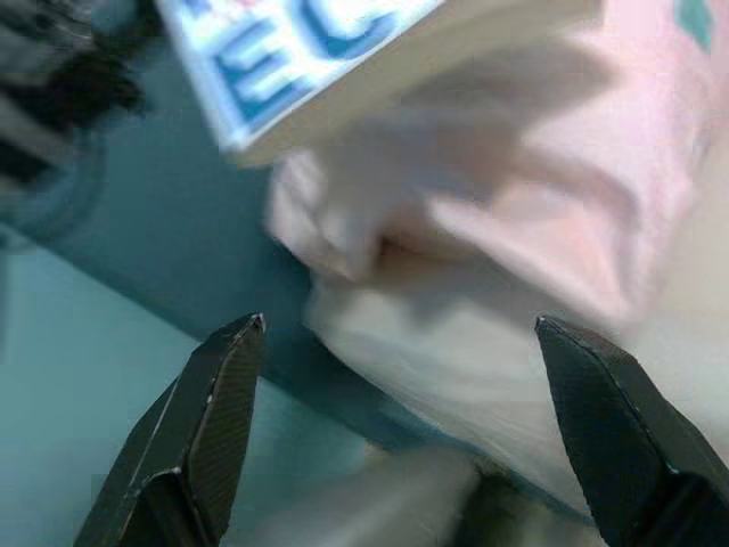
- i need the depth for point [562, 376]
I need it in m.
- Roughly 0.101 m
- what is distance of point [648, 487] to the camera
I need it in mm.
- Roughly 71 mm
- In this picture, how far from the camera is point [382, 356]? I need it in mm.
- Roughly 401 mm
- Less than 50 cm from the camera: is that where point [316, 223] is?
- Yes
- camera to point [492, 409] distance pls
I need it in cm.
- Roughly 30.4 cm
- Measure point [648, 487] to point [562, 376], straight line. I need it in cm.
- Roughly 3.2 cm
